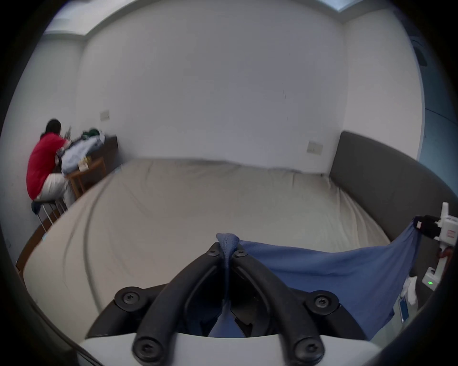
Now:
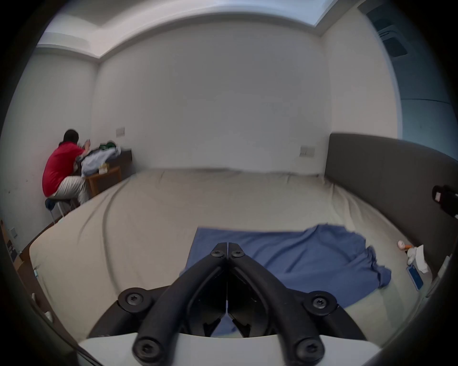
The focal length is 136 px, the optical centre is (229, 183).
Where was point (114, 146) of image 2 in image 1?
[96, 133]
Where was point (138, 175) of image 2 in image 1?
[123, 169]
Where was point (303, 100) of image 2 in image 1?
[317, 91]
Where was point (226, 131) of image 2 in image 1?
[226, 118]
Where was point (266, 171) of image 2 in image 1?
[268, 166]
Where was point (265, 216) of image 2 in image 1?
[271, 241]
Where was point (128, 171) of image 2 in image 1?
[113, 161]
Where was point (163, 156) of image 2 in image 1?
[152, 144]
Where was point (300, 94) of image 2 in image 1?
[315, 84]
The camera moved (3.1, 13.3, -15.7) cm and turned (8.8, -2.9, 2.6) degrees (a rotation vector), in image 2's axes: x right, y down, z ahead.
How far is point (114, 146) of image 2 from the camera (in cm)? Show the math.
Match in image 1: (96, 133)
Lens distortion: too large to triangulate
Estimated depth ~ 111.0 cm
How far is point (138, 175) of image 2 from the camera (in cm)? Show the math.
Match in image 1: (123, 169)
Lens distortion: too large to triangulate
Estimated depth ~ 111.4 cm
